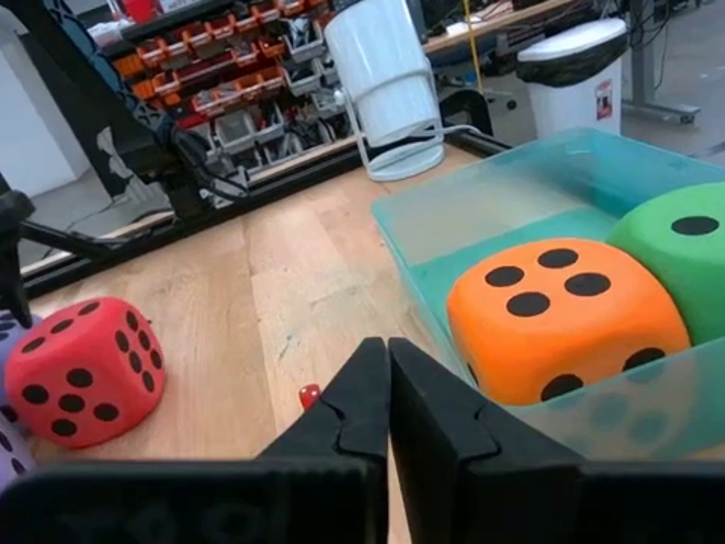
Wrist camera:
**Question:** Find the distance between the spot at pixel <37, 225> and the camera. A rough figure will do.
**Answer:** approx. 0.66 meters

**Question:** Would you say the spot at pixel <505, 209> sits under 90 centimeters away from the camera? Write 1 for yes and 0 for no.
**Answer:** 1

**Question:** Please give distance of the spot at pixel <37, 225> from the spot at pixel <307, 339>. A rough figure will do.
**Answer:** approx. 0.48 meters

